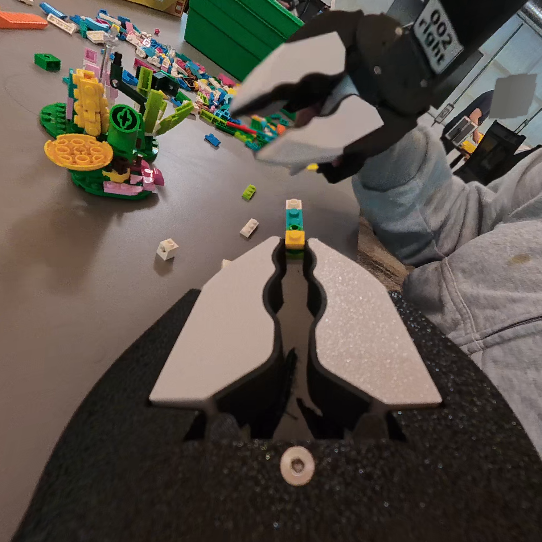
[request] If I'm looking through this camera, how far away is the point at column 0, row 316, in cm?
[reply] 13.4 centimeters
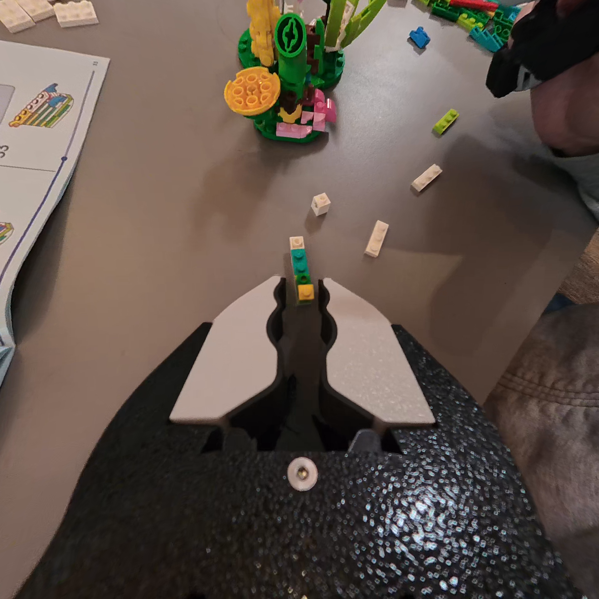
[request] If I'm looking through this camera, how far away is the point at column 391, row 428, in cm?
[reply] 6.2 centimeters
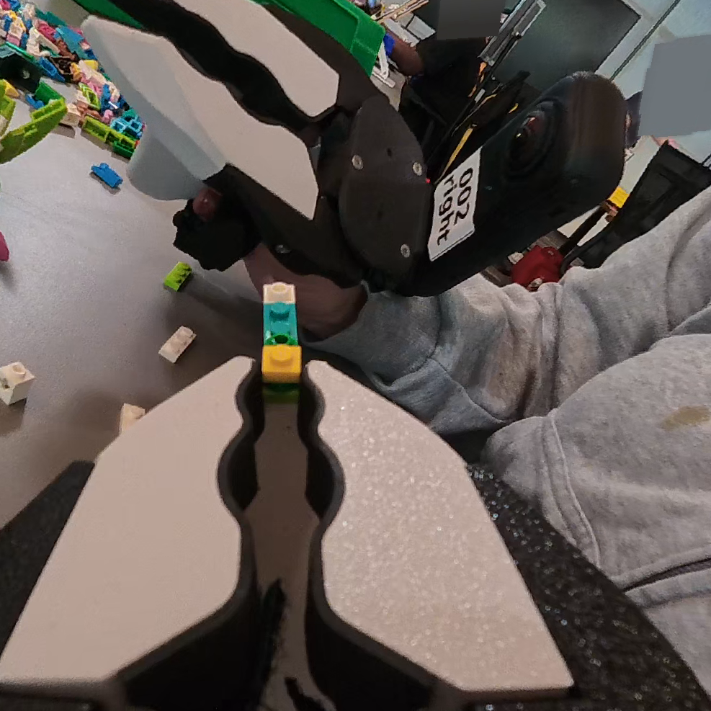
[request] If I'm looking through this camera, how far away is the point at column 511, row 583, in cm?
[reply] 7.6 centimeters
